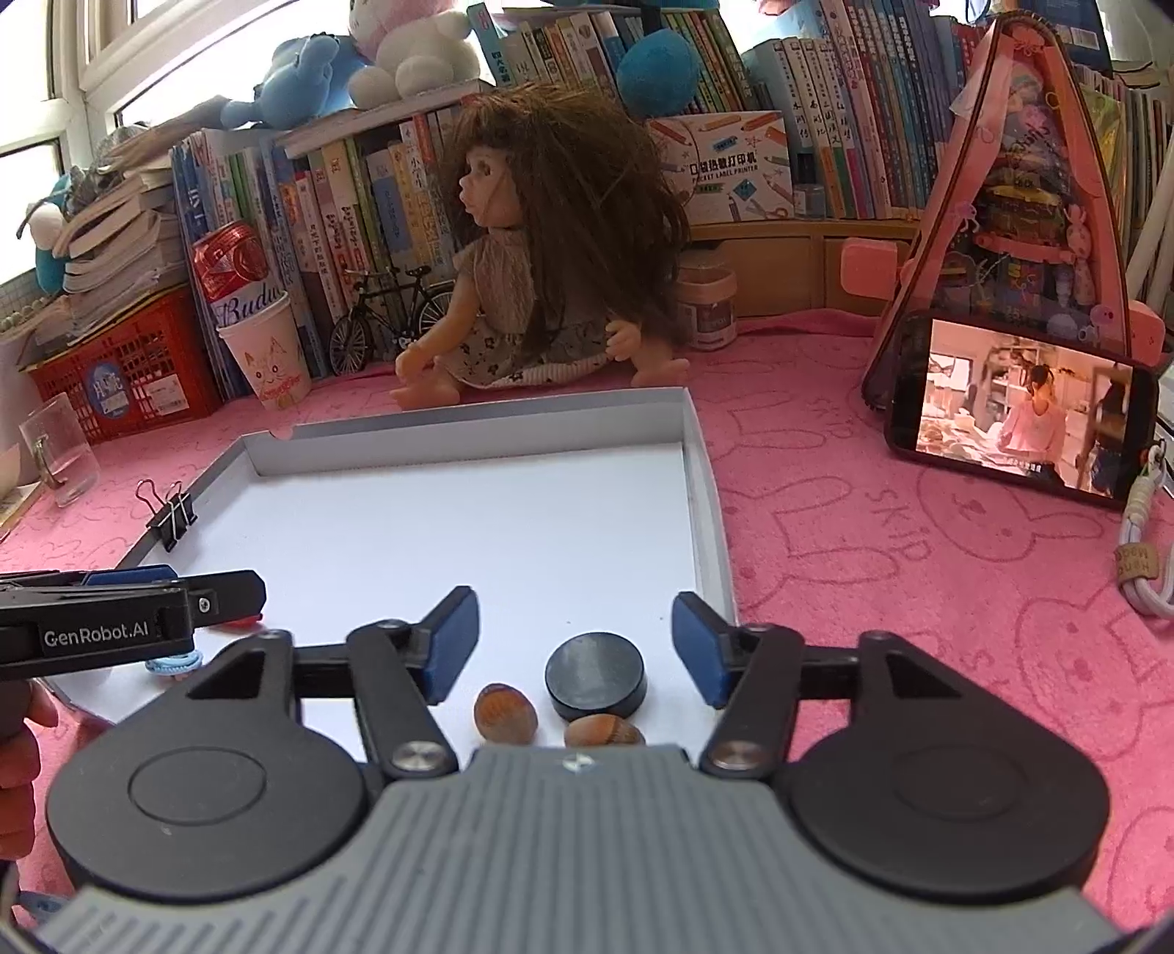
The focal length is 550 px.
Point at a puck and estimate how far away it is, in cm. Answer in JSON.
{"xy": [596, 671], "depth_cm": 17.2}
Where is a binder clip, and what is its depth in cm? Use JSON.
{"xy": [173, 514], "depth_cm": 26.0}
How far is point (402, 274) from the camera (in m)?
0.494
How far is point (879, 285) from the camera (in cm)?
29.4
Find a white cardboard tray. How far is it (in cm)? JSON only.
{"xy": [577, 511], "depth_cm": 26.5}
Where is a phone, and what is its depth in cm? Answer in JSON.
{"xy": [1049, 415], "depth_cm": 20.8}
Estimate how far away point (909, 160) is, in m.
0.388
